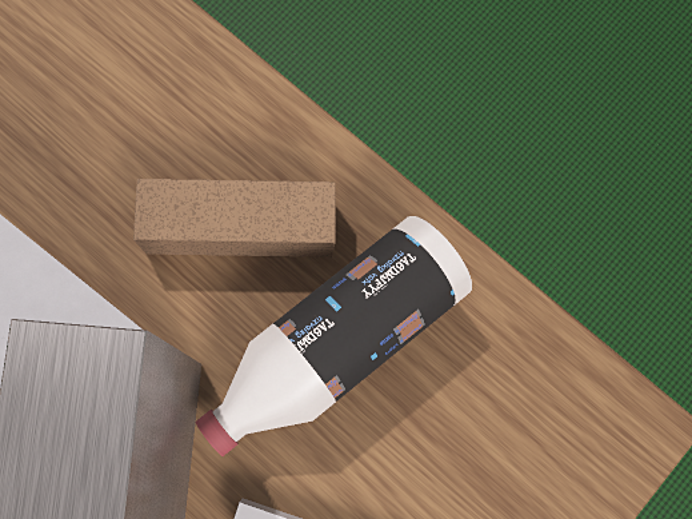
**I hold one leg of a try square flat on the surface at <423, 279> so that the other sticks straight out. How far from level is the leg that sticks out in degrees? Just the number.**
76

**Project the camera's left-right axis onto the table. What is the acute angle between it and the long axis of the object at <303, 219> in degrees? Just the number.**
0

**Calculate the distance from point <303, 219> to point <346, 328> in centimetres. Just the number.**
9.0

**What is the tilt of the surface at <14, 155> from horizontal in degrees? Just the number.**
0

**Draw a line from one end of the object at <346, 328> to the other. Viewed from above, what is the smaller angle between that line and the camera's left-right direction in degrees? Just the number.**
40

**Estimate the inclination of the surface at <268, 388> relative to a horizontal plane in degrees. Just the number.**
28

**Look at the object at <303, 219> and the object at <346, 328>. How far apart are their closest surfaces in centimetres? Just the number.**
1.7

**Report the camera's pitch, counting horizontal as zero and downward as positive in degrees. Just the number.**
75

